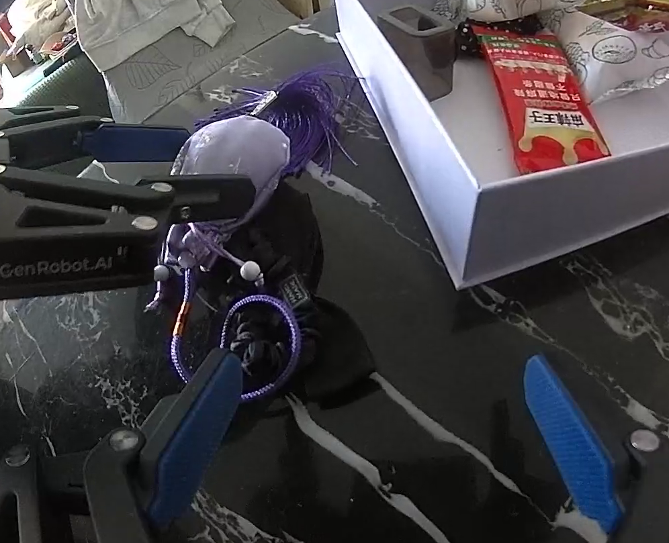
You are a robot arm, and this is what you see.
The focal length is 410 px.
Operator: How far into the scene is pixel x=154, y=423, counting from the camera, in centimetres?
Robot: 8.5 cm
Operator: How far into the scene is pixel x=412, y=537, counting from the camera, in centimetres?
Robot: 11.9 cm
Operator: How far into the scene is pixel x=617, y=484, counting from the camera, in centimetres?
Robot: 5.8 cm
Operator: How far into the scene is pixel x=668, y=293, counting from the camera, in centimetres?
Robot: 13.9 cm
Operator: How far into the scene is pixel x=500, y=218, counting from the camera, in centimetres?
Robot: 12.6 cm
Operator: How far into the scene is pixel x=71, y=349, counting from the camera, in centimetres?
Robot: 18.1 cm
